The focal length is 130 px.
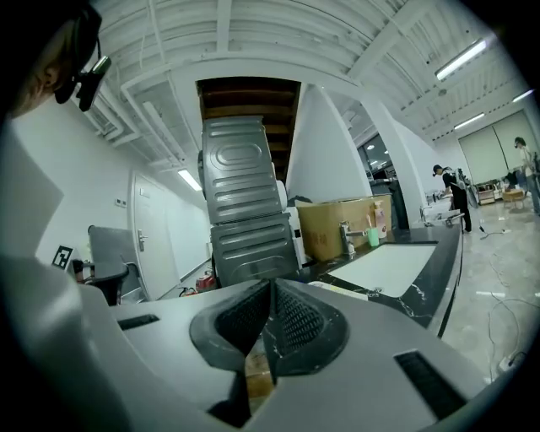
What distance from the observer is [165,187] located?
2377 millimetres

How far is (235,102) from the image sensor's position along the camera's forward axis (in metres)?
1.291

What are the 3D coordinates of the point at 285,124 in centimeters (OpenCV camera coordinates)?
(20.8, -142.7, 171.4)

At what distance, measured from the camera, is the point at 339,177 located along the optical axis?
125.5 centimetres

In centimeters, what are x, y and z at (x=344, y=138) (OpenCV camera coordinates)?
(73.7, -79.1, 107.4)

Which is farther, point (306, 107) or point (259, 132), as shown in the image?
point (306, 107)

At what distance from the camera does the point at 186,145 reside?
1904 millimetres

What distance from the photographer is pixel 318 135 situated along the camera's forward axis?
4.581 feet

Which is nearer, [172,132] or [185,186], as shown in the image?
[172,132]

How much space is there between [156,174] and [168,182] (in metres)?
0.449

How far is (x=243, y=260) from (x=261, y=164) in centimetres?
65.7

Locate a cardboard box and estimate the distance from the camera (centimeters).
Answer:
(334,225), 68.3 centimeters

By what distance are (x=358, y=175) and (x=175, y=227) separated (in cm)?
353.7

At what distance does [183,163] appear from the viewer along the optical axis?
2.089m

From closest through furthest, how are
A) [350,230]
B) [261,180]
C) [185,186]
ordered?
[350,230]
[261,180]
[185,186]

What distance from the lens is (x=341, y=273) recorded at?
0.418 metres

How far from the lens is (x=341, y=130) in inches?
42.51

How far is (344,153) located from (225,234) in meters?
1.333
